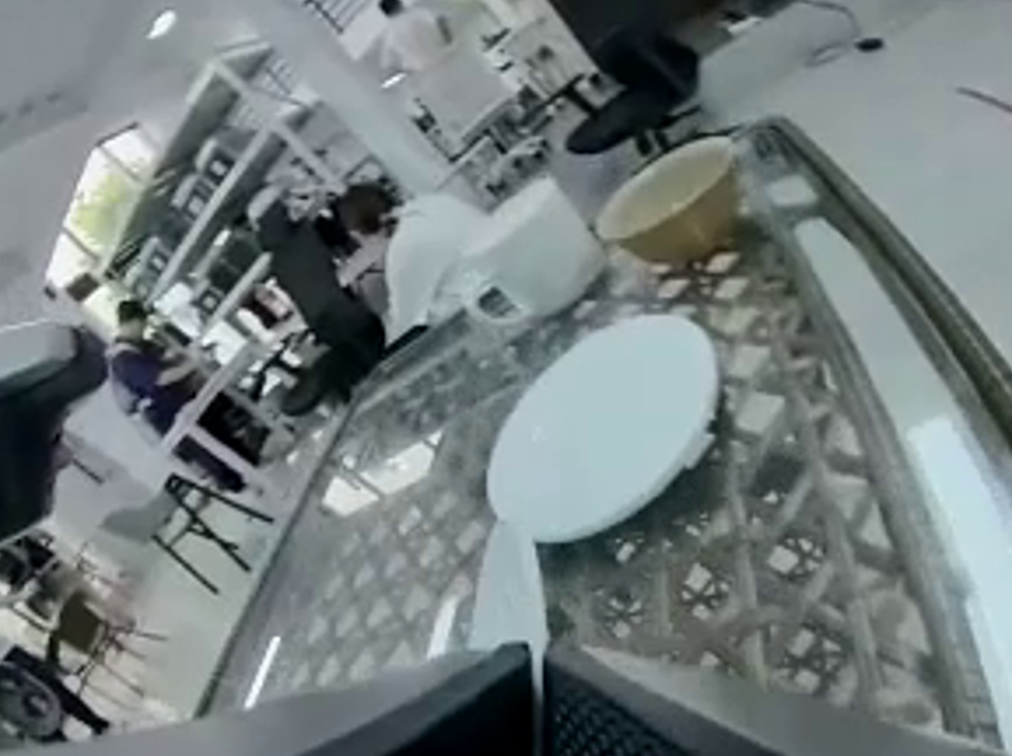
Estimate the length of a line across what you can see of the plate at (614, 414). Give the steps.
Actual size ~ 15.3 cm
Edge pixels: (504, 522), (705, 337)
Size in pixels = sqrt((705 - 504)**2 + (522 - 337)**2) = 273 px
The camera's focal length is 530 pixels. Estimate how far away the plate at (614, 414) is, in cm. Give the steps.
Distance = focal length * actual size / size in pixels = 530 * 15.3 / 273 = 29.7 cm
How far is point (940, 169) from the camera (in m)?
1.20
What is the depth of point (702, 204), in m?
0.33
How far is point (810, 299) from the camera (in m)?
0.28
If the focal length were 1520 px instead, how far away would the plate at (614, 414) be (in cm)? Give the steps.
Distance = focal length * actual size / size in pixels = 1520 * 15.3 / 273 = 85.2 cm
